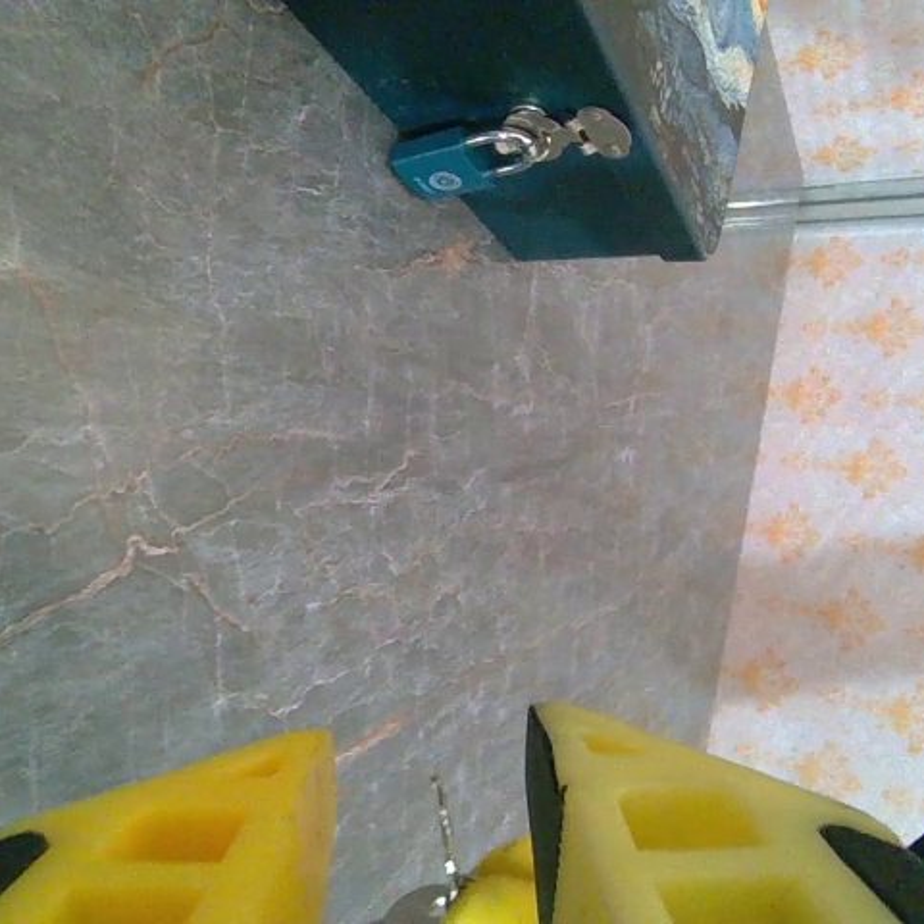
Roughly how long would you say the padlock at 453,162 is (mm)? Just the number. 44
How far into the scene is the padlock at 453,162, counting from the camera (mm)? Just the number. 224
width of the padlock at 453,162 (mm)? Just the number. 20
